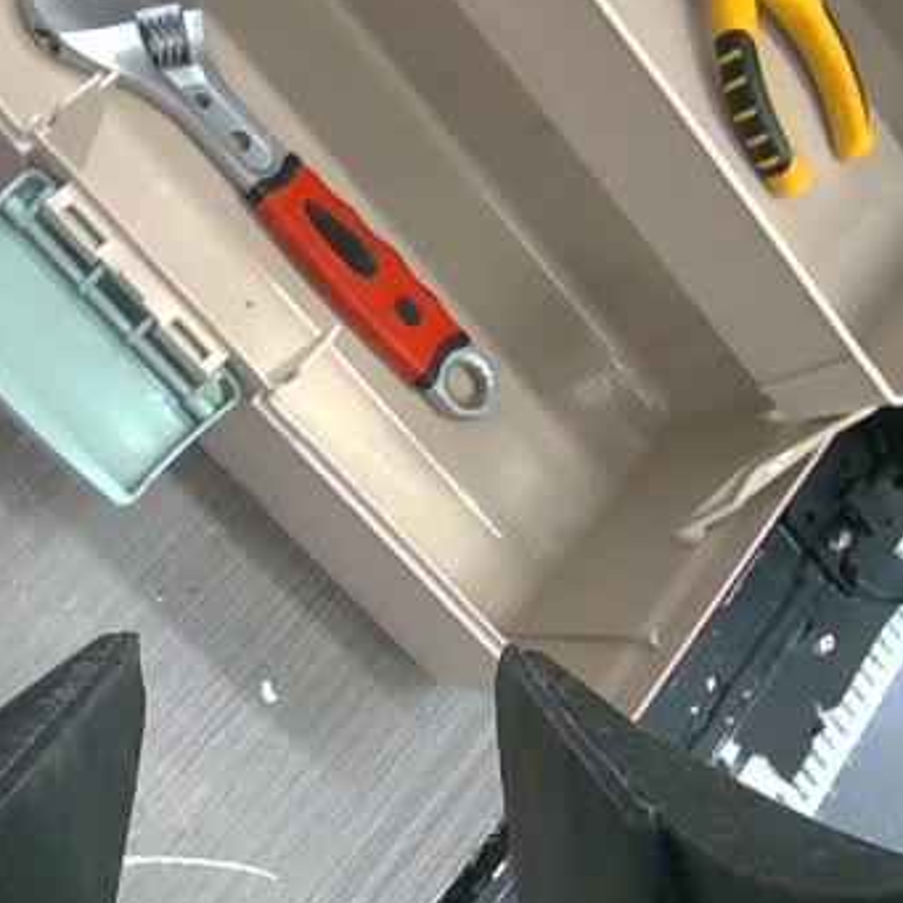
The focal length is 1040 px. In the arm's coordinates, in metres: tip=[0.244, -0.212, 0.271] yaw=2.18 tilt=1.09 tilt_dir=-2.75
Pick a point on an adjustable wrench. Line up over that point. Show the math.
Adjustable wrench: pixel (86, 19)
Spot straight below the gripper: (60, 692)
Offset right in the image: about -0.008 m (measured in the arm's xy plane; from this camera angle, the point appears right of the landing spot)
Offset up in the image: about 0.252 m
Image right, in the arm's axes = (cos(yaw), sin(yaw)) = (cos(2.18), sin(2.18)) = (-0.572, 0.820)
Image up, in the arm's axes = (-sin(yaw), cos(yaw)) = (-0.820, -0.572)
Move = offset right * image right + offset up * image up = -0.008 * (-0.572, 0.820) + 0.252 * (-0.820, -0.572) = (-0.202, -0.151) m
Target = tip + move = (0.244, -0.212) + (-0.202, -0.151) = (0.042, -0.363) m
Distance to move = sqrt((-0.202)^2 + (-0.151)^2) = 0.252 m
Lined up before the move (within 0.02 m)? 0.252 >= 0.02, so no
